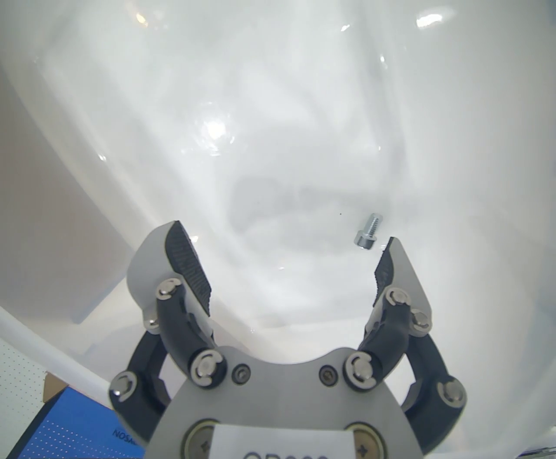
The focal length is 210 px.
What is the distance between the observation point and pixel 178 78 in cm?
10.4

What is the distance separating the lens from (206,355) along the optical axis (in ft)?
0.204

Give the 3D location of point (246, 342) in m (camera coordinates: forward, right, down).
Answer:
(0.218, -0.032, 0.118)

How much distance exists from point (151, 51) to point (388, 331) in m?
0.165

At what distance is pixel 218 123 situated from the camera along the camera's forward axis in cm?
11.4

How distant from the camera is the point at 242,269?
177 millimetres

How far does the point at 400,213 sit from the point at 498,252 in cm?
7.5

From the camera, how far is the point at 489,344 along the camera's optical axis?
0.618ft

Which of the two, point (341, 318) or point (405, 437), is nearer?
point (405, 437)

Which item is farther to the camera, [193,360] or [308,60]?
[308,60]

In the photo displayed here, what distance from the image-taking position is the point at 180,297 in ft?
0.273

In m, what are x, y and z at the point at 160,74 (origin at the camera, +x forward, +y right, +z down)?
(0.104, -0.061, -0.082)

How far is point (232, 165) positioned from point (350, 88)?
0.074 meters

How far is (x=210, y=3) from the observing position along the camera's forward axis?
0.277 ft

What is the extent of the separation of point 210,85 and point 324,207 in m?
0.092

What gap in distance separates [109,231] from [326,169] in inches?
5.87

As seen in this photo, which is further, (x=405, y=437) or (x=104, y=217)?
(x=104, y=217)

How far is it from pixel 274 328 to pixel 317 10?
0.769 feet

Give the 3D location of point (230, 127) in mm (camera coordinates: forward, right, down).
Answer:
(114, -26, -57)

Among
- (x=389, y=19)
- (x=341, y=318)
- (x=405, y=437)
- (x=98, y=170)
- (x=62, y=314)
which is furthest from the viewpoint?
(x=341, y=318)

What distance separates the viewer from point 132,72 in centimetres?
10.5

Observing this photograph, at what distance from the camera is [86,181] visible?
12.9 centimetres

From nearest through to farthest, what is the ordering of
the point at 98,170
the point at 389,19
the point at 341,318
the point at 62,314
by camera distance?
the point at 389,19
the point at 62,314
the point at 98,170
the point at 341,318
